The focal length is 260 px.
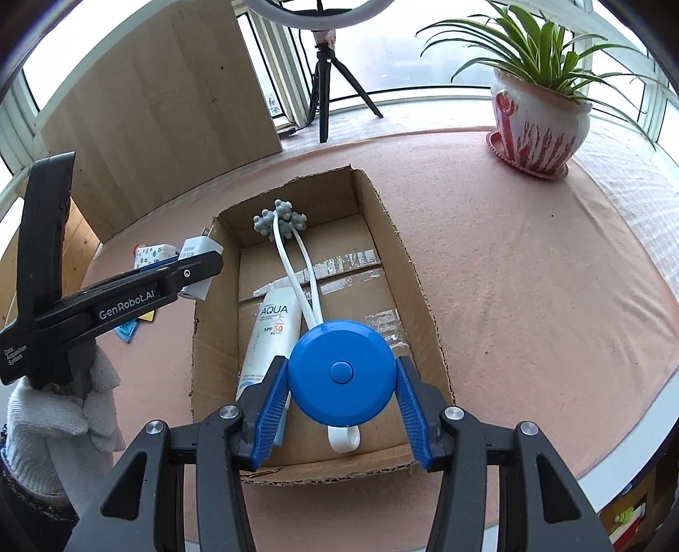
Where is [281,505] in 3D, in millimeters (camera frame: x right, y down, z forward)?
(-49, 175, 162)

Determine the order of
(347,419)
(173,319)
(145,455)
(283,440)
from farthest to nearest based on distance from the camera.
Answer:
1. (173,319)
2. (283,440)
3. (347,419)
4. (145,455)

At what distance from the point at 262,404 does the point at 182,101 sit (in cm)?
52.5

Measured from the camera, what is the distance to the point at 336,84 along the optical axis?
0.47m

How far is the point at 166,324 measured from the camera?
0.28m

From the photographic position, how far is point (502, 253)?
9.32 inches

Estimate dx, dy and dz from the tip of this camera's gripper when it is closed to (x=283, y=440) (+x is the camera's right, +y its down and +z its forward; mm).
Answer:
(-48, 83, 58)

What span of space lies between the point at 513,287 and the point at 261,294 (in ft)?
0.83

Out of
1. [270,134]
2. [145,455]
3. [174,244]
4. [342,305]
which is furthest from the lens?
[270,134]

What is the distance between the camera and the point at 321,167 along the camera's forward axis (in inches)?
14.63

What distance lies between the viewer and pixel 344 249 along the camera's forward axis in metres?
0.27

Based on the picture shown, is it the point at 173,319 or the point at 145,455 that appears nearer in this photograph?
the point at 145,455

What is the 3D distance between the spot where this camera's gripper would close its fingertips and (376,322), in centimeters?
10.0

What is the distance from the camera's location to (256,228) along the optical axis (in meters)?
0.26

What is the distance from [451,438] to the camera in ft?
0.22

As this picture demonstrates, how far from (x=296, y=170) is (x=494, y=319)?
350 millimetres

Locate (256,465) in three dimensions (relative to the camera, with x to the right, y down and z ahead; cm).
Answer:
(-2.5, 5.1, 6.3)

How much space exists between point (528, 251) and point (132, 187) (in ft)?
2.35

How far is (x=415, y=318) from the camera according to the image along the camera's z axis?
183 millimetres

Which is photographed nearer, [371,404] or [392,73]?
[371,404]

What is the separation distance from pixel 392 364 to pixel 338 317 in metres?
0.13

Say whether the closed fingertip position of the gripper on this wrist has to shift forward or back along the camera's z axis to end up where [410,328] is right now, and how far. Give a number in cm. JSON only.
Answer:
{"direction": "forward", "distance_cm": 7.0}

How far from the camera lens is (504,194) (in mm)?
277

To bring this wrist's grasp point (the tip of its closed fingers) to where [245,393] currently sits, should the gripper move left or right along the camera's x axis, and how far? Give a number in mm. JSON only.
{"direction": "left", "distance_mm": 36}

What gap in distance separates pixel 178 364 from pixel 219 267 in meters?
0.15

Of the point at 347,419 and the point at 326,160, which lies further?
the point at 326,160

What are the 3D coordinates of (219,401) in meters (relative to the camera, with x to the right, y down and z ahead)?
(-0.096, 0.086, 0.181)
